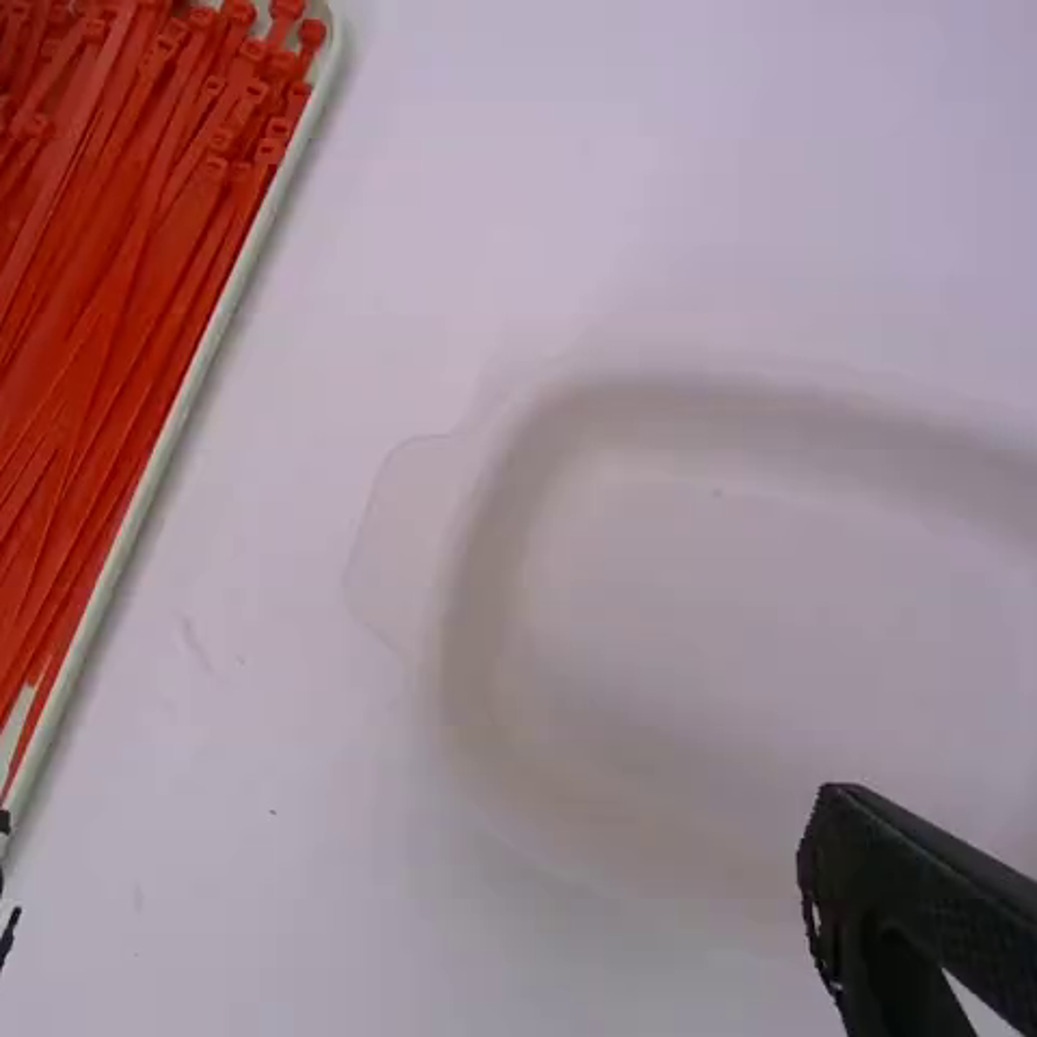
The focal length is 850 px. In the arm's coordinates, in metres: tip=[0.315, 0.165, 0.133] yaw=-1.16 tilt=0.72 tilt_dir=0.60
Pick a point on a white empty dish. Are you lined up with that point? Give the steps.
White empty dish: at (744, 627)
Spot straight below the gripper: (502, 783)
Offset right in the image: about 0.074 m
Offset up in the image: about 0.044 m
Image right, in the arm's axes = (cos(yaw), sin(yaw)) = (cos(-1.16), sin(-1.16)) = (0.399, -0.917)
Image up, in the arm's axes = (-sin(yaw), cos(yaw)) = (0.917, 0.399)
Move = offset right * image right + offset up * image up = 0.074 * (0.399, -0.917) + 0.044 * (0.917, 0.399) = (0.070, -0.050) m
New position = tip + move = (0.315, 0.165) + (0.070, -0.050) = (0.385, 0.115) m
Length of the move = sqrt(0.070^2 + (-0.050)^2) = 0.086 m
Lined up (within 0.02 m)? 0.086 >= 0.02, so no
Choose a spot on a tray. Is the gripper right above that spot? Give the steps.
Tray: at (74, 433)
Spot straight below the gripper: (502, 783)
Offset right in the image: about -0.143 m
Offset up in the image: about 0.118 m
Image right, in the arm's axes = (cos(yaw), sin(yaw)) = (cos(-1.16), sin(-1.16)) = (0.399, -0.917)
Image up, in the arm's axes = (-sin(yaw), cos(yaw)) = (0.917, 0.399)
Move = offset right * image right + offset up * image up = -0.143 * (0.399, -0.917) + 0.118 * (0.917, 0.399) = (0.051, 0.178) m
New position = tip + move = (0.315, 0.165) + (0.051, 0.178) = (0.366, 0.343) m
Length of the move = sqrt(0.051^2 + 0.178^2) = 0.185 m
Lined up (within 0.02 m)? 0.185 >= 0.02, so no
